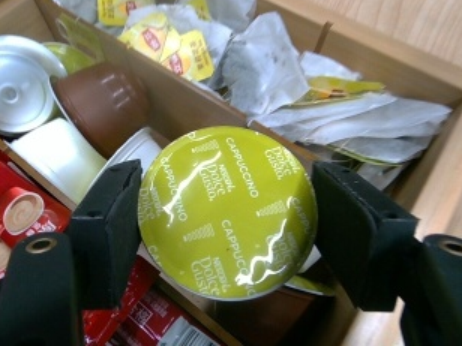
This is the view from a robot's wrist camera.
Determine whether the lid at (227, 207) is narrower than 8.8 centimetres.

Yep

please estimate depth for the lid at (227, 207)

8.2 centimetres, roughly.

